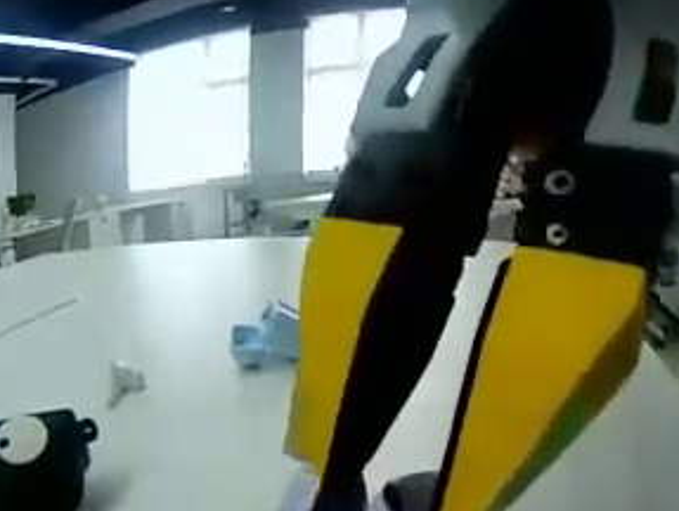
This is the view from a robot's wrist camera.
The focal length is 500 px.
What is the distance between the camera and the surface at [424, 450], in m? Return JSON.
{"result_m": 0.19}
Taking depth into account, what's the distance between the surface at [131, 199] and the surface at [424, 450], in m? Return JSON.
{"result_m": 5.80}
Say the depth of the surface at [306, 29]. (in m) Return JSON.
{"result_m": 4.82}
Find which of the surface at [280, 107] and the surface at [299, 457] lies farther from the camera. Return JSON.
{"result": "surface at [280, 107]"}
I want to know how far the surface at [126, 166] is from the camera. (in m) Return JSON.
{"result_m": 5.42}
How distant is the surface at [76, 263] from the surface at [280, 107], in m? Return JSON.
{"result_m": 4.42}
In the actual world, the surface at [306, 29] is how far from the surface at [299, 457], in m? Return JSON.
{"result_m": 5.33}
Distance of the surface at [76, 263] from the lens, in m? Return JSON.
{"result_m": 0.81}
